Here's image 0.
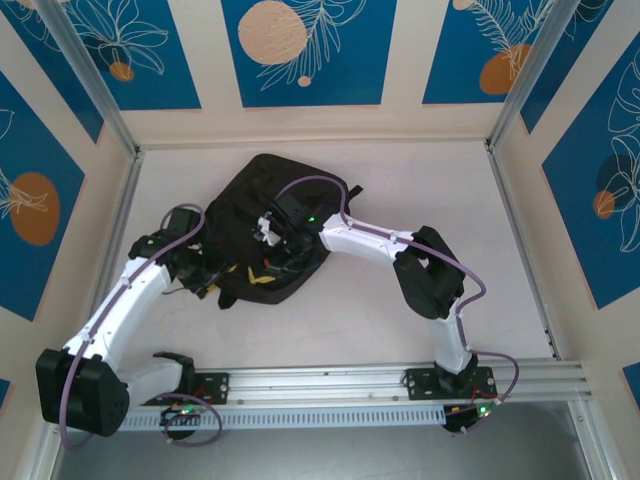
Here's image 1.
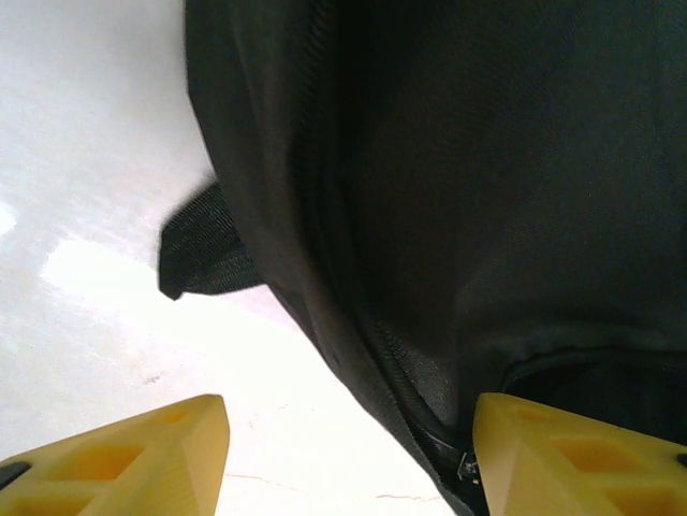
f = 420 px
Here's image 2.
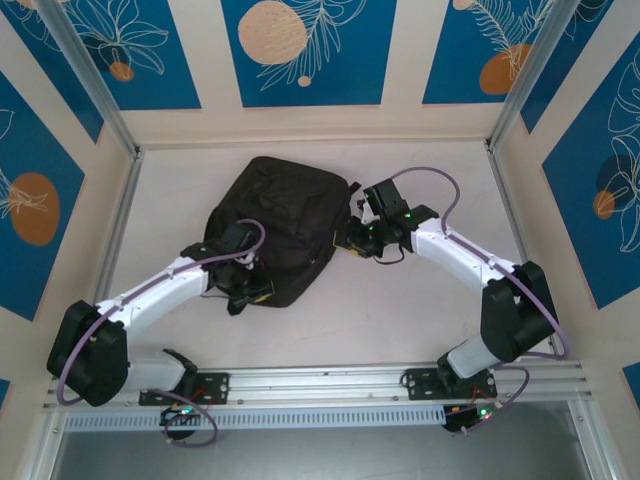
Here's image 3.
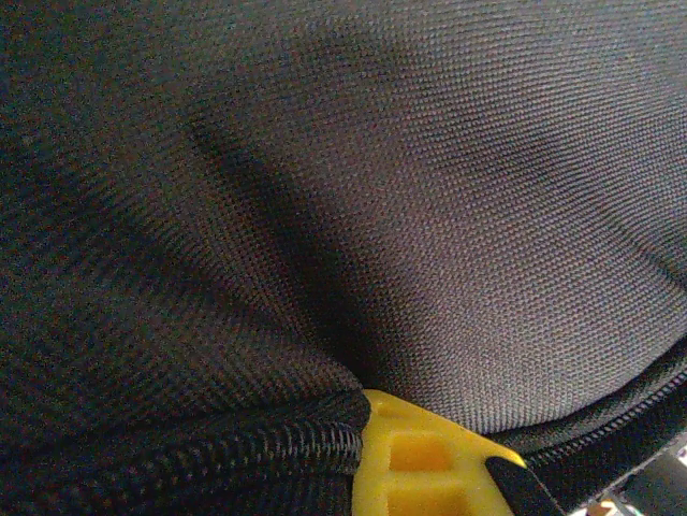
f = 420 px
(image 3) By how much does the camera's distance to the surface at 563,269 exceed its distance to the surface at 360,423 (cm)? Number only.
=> 2.3
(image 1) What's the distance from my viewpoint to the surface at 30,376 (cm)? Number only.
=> 17.8
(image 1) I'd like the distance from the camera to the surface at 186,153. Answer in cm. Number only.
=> 16.6
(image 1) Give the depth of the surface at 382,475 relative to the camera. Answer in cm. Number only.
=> 28.7
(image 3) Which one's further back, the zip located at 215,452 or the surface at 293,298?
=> surface at 293,298
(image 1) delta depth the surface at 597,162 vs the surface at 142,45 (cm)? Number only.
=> 2.6
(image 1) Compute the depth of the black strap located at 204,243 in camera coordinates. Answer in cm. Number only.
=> 17.9
